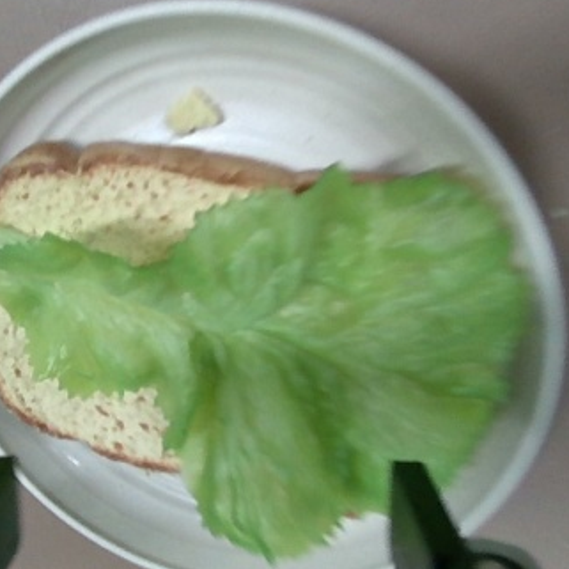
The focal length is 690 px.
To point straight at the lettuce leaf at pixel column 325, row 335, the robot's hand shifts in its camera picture up.
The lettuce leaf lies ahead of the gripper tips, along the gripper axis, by 3 centimeters.
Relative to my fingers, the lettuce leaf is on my right.
